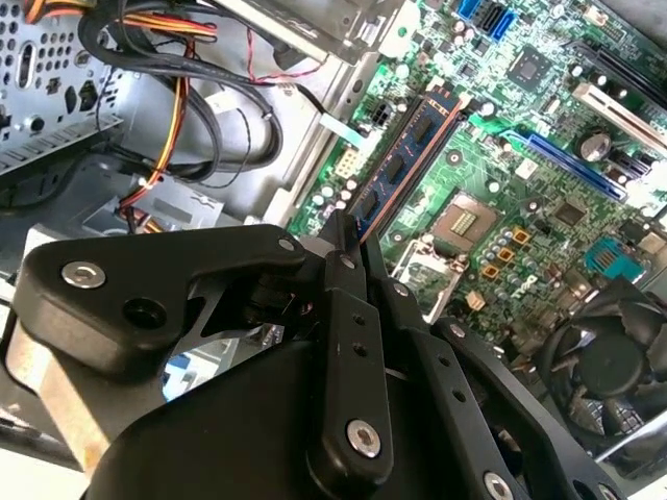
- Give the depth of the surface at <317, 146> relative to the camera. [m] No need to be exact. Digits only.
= 0.31
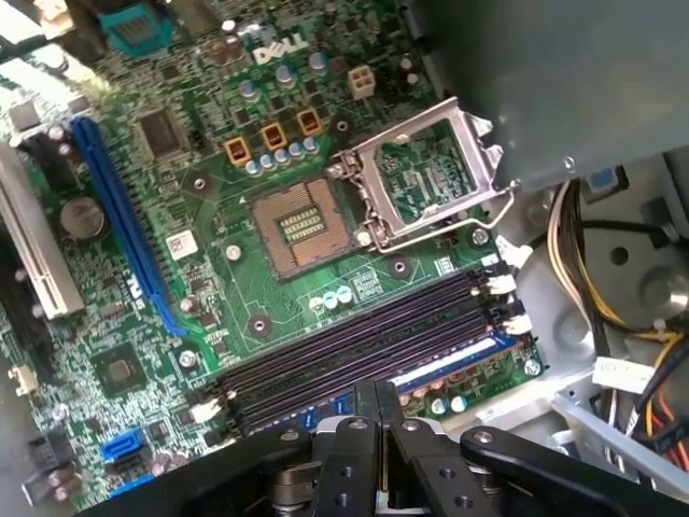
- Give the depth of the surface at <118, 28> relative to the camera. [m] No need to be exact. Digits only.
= 0.18
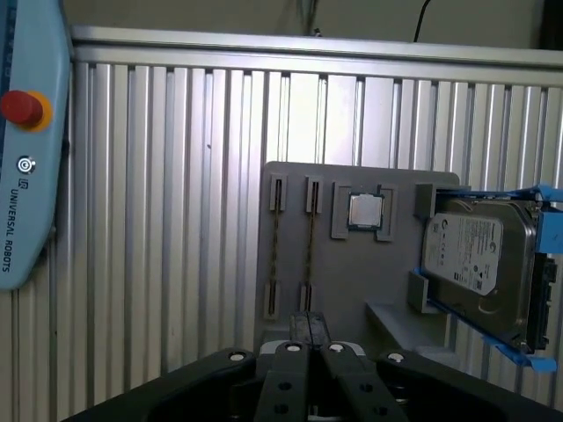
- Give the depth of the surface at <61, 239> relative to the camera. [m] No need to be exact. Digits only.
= 0.36
